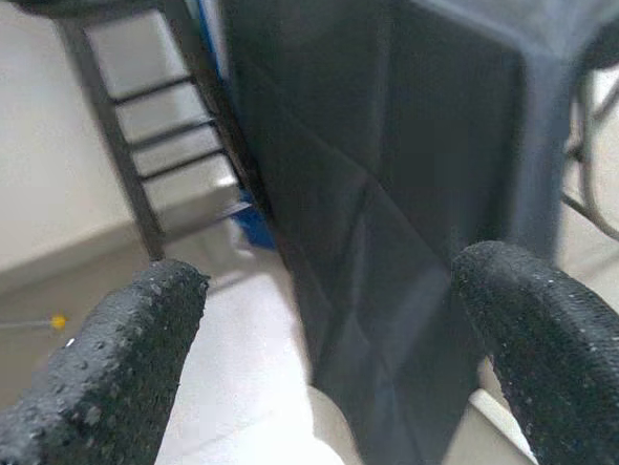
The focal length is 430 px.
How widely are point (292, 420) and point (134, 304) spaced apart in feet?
2.46

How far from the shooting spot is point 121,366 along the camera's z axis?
63mm

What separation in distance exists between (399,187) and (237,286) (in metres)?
0.64

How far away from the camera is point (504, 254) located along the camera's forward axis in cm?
8.8

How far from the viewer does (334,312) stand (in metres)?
0.66

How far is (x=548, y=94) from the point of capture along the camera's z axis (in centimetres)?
22.8

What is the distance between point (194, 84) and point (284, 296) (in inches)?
18.09

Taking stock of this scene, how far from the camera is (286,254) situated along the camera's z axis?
902 mm

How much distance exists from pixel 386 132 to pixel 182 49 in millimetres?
444

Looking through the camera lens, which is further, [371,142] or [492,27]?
[371,142]

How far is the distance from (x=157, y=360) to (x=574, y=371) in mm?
67

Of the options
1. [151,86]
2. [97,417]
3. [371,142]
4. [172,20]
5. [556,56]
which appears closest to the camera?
[97,417]

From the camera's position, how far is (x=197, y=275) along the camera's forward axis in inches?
3.97

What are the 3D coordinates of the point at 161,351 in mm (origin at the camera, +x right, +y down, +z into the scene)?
(-26, 21, 76)

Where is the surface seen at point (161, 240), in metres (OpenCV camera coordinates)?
(-0.280, 0.017, 0.809)

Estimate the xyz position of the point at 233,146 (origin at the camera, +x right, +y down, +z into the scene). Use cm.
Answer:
(-13.6, -15.3, 77.1)

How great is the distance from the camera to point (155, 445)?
3.00 inches

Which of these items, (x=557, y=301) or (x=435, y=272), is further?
(x=435, y=272)

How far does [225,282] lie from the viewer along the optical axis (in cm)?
97.0

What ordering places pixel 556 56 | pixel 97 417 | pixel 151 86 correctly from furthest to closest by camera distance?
pixel 151 86, pixel 556 56, pixel 97 417

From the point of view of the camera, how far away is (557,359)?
67 mm

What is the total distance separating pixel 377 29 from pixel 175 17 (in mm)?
398
